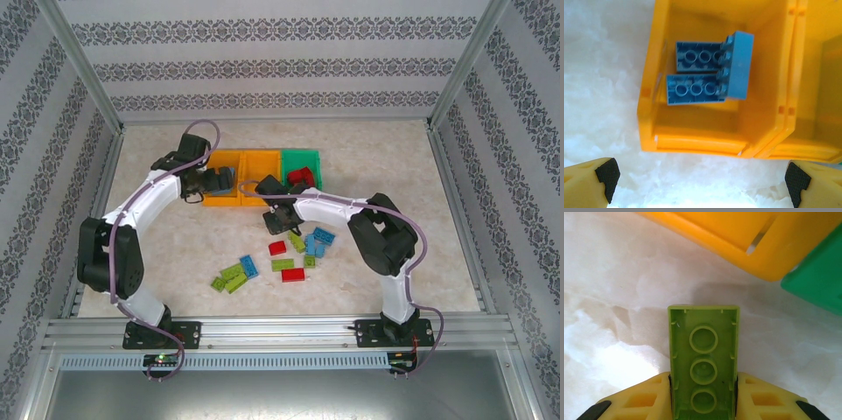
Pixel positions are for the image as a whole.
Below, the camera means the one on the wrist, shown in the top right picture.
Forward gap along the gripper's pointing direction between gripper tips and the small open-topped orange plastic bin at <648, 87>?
5.2 centimetres

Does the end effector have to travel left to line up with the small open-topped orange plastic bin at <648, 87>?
yes

